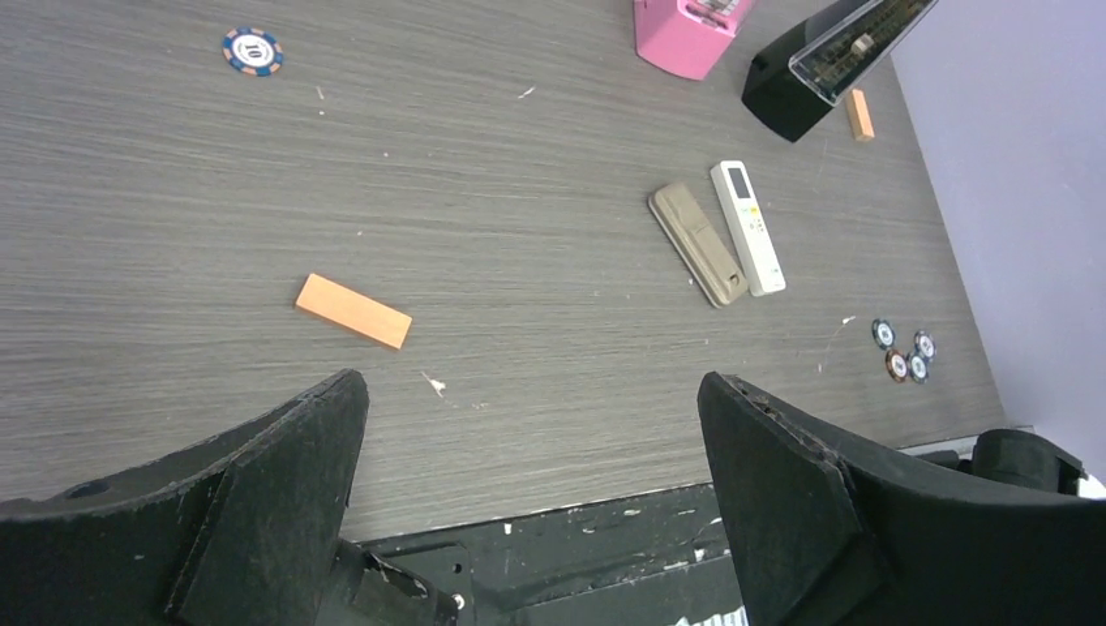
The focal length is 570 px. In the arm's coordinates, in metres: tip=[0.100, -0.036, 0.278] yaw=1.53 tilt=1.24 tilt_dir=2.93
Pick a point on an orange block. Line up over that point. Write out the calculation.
Orange block: pixel (335, 303)
Going straight down, the gripper lands at: (368, 459)
Gap right in the image ≈ -0.034 m
Gap up in the image ≈ 0.103 m
Image right, in the arm's axes = (cos(yaw), sin(yaw)) = (cos(1.53), sin(1.53)) = (0.041, 0.999)
Image up, in the arm's axes = (-sin(yaw), cos(yaw)) = (-0.999, 0.041)
Move = gap right × image right + gap up × image up = -0.034 × (0.041, 0.999) + 0.103 × (-0.999, 0.041) = (-0.104, -0.030) m
Target = tip + move = (0.100, -0.036) + (-0.104, -0.030) = (-0.004, -0.066) m
Distance to move = √((-0.104)² + (-0.030)²) = 0.108 m
Lined up already (within 0.02 m)? 0.108 ≥ 0.02, so no
